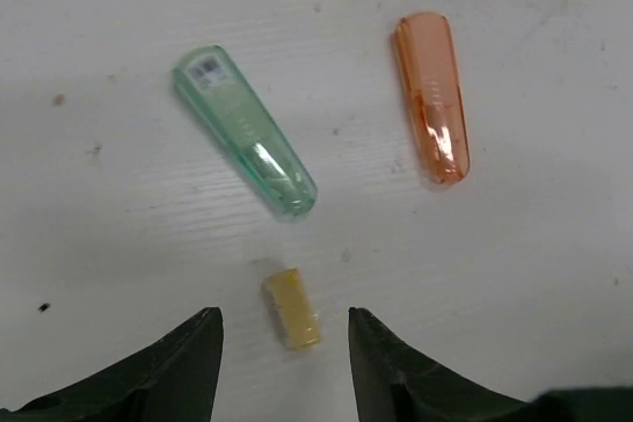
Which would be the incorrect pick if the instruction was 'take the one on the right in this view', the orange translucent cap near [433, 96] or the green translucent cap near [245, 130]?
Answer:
the green translucent cap
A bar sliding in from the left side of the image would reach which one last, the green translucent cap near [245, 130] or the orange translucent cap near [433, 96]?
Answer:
the orange translucent cap
